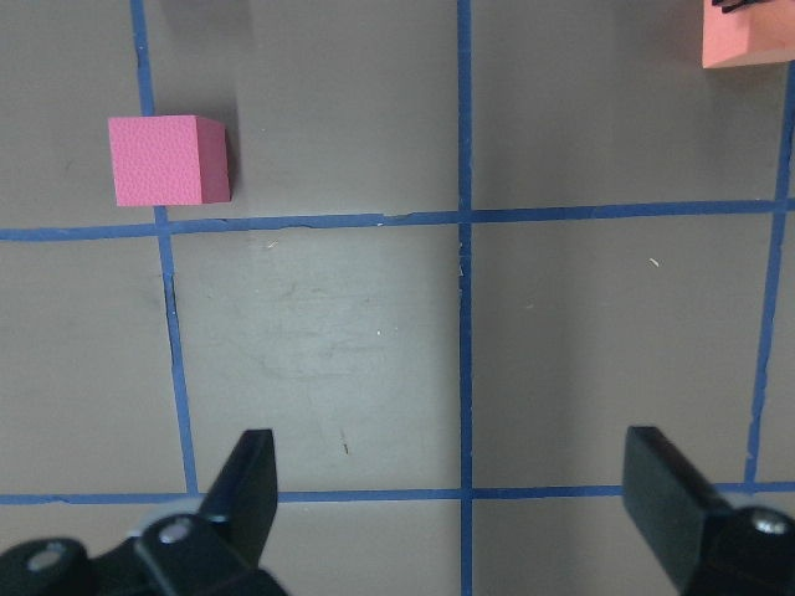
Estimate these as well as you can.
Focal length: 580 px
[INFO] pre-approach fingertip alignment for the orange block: right 20.0 centimeters, then up 15.7 centimeters
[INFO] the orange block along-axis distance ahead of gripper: 24.5 centimeters
